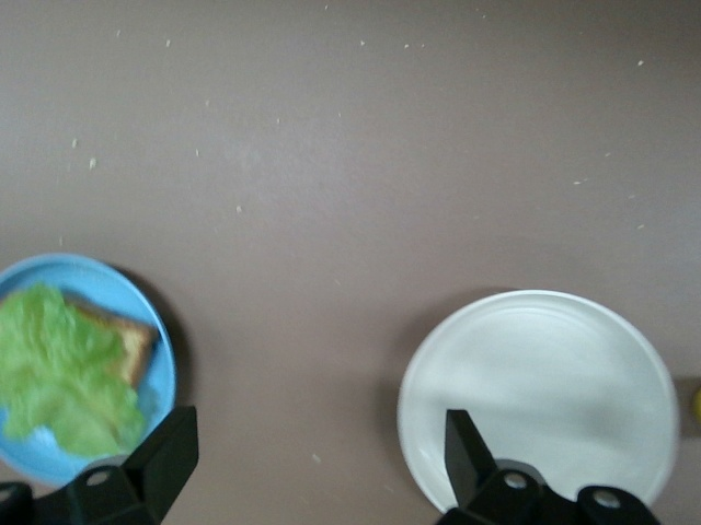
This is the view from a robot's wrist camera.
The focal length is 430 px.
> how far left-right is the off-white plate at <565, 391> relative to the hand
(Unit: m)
0.176 metres to the right or so.
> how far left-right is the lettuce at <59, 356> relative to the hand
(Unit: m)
0.224 metres to the left or so.
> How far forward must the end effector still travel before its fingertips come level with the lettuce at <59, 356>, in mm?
The lettuce at <59, 356>: 173 millimetres.
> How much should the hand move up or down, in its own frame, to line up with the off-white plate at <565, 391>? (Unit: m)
It's 0.056 metres down in the gripper's frame.
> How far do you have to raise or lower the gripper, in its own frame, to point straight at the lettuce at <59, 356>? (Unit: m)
Move the gripper 0.034 metres down.
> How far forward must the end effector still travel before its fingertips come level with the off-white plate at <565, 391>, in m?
Around 0.153 metres forward.
